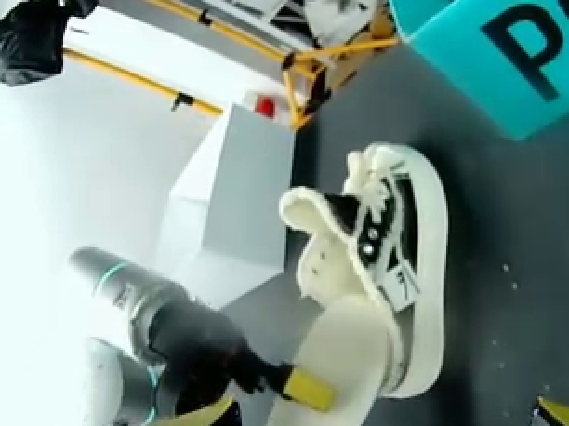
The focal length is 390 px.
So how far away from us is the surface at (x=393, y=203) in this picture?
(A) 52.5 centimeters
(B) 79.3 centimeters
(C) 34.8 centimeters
C
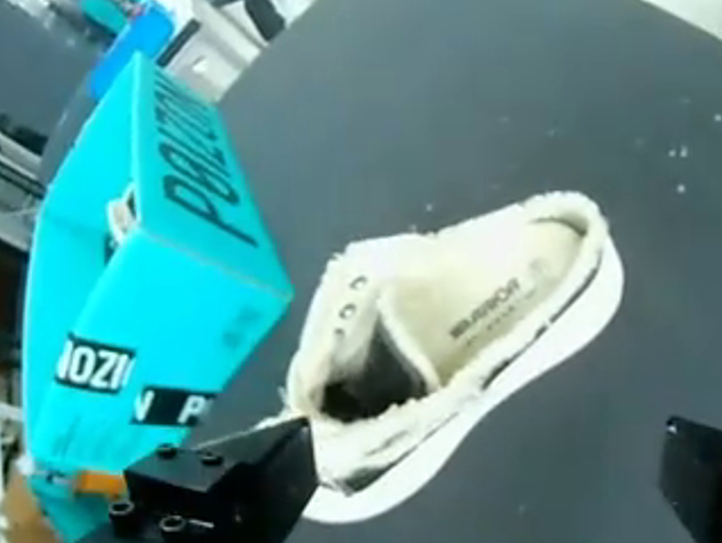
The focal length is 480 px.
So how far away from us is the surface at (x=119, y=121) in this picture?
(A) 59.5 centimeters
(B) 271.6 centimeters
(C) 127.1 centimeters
A
